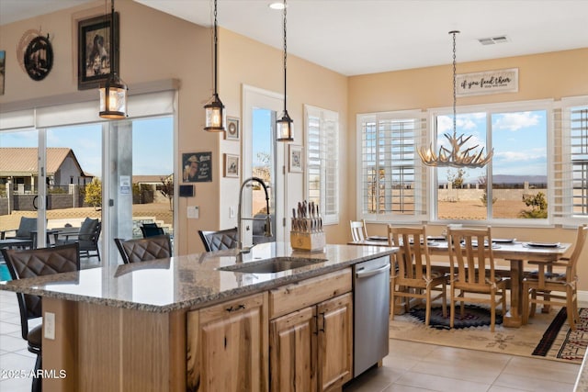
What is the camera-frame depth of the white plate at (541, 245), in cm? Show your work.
Edges: (526, 244), (559, 245)
Actual span across the line of sight ≈ 33.0 cm
Apparent span = sqrt((559 - 526)^2 + (245 - 244)^2) = 33 px
Focal length ≈ 550 px
Depth = focal length * actual span / apparent span = 550 * 33.0 / 33 = 550.0 cm
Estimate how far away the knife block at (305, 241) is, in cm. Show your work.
Edges: (290, 241), (325, 241)
Actual span across the line of sight ≈ 25.6 cm
Apparent span = 325 - 290 = 35 px
Depth = focal length * actual span / apparent span = 550 * 25.6 / 35 = 402.3 cm
